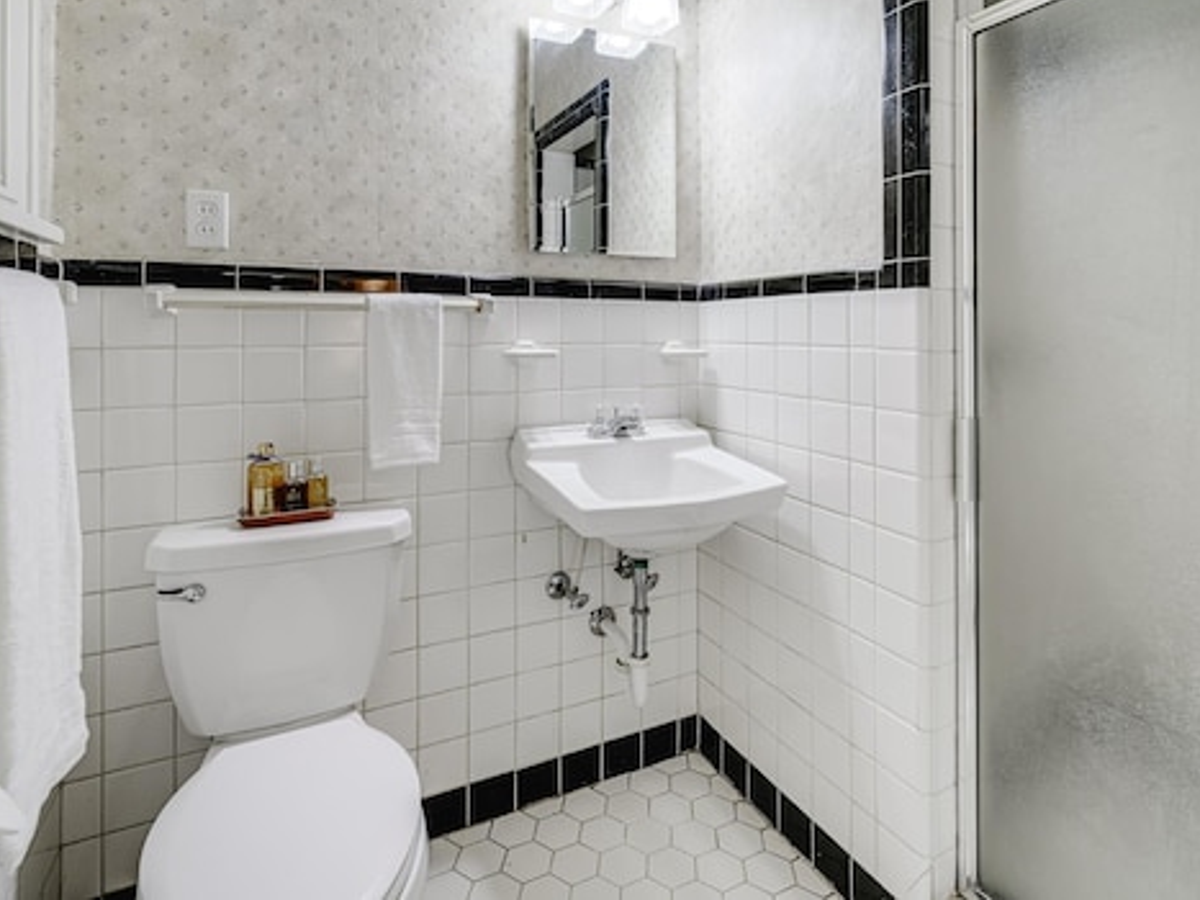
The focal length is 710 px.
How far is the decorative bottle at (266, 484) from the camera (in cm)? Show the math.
Edge pixels: (265, 441), (263, 517)
Real size ≈ 15.2 cm
Apparent size = √((265 - 263)² + (517 - 441)²) = 76 px
Distance = focal length × real size / apparent size = 710 × 15.2 / 76 = 142.0 cm
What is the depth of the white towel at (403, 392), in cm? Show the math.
Edge pixels: (403, 295), (403, 466)
Real size ≈ 36.7 cm
Apparent size = 466 - 295 = 171 px
Distance = focal length × real size / apparent size = 710 × 36.7 / 171 = 152.4 cm
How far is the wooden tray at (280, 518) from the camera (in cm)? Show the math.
Edge pixels: (237, 523), (335, 512)
Real size ≈ 19.6 cm
Apparent size = √((335 - 237)² + (523 - 512)²) = 99 px
Distance = focal length × real size / apparent size = 710 × 19.6 / 99 = 140.6 cm
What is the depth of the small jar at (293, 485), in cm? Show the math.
Edge pixels: (294, 459), (292, 511)
Real size ≈ 10.7 cm
Apparent size = √((294 - 292)² + (511 - 459)²) = 52 px
Distance = focal length × real size / apparent size = 710 × 10.7 / 52 = 146.1 cm
